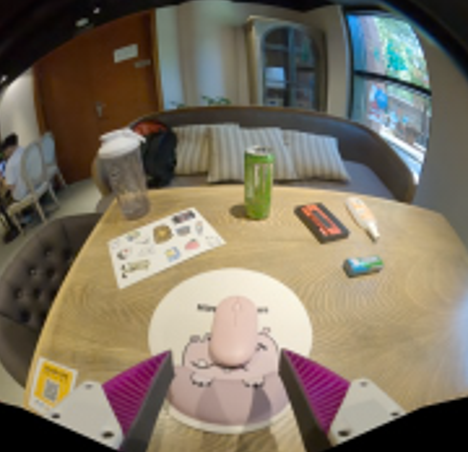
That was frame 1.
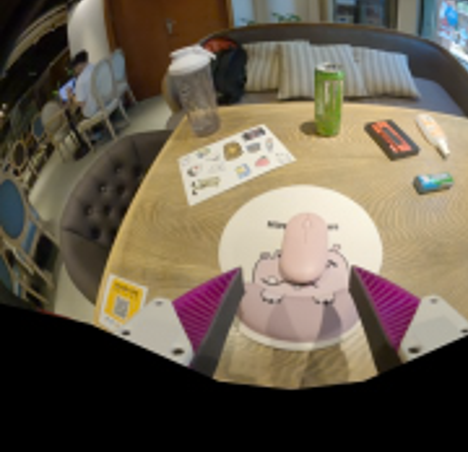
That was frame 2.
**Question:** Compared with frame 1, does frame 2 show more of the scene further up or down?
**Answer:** down

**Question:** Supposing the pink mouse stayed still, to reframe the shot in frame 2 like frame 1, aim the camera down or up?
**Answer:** up

